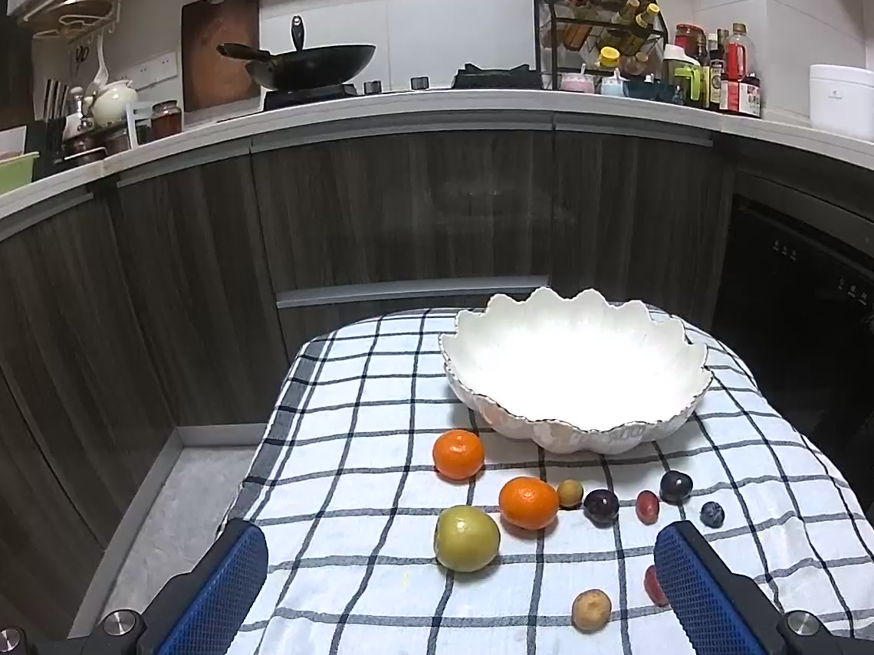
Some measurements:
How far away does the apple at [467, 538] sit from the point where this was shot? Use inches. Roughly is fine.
Approximately 12 inches.
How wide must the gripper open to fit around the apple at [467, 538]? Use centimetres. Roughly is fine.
roughly 4 centimetres
